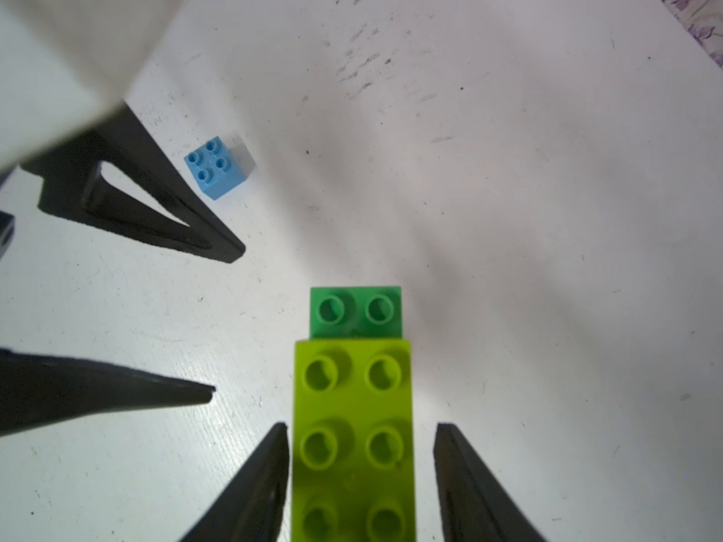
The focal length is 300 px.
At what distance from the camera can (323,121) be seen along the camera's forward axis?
0.853 feet

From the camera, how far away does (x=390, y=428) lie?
0.259 ft

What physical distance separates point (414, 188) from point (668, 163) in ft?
0.679

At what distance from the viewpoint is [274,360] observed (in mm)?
233

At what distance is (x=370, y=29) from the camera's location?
0.891 ft

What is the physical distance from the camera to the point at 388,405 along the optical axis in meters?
0.081

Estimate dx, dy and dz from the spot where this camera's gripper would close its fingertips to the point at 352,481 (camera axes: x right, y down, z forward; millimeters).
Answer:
(-2, 0, -17)

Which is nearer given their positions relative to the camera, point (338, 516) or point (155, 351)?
point (338, 516)

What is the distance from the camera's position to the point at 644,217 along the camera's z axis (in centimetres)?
24.2

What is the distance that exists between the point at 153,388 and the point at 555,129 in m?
0.315

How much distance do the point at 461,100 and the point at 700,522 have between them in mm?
335

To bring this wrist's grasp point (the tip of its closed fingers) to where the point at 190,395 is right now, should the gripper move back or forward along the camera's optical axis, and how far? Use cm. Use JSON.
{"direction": "forward", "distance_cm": 2.7}

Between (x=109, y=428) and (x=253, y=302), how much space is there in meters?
0.138

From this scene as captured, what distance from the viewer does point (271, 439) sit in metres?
0.087

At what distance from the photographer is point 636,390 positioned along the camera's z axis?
8.83 inches

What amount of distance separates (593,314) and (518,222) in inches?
3.35

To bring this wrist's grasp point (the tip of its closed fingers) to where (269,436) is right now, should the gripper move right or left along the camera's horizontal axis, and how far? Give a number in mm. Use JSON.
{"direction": "left", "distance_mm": 26}

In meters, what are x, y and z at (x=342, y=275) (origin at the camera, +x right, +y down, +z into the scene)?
(-0.015, 0.003, 0.241)

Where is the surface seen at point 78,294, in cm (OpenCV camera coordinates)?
(-23.0, 1.8, 24.4)

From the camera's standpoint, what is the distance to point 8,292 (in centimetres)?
24.6

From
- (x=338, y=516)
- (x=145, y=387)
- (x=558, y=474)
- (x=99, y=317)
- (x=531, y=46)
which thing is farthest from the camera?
(x=531, y=46)

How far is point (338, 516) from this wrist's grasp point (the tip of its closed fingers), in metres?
0.021

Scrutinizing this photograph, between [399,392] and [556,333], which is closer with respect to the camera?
[399,392]

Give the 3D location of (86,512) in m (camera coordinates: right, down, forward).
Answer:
(-0.202, 0.165, 0.222)

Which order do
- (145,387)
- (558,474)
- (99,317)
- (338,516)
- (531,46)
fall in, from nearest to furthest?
1. (338,516)
2. (145,387)
3. (558,474)
4. (99,317)
5. (531,46)

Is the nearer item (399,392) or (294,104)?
(399,392)

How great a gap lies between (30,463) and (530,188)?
1.427ft
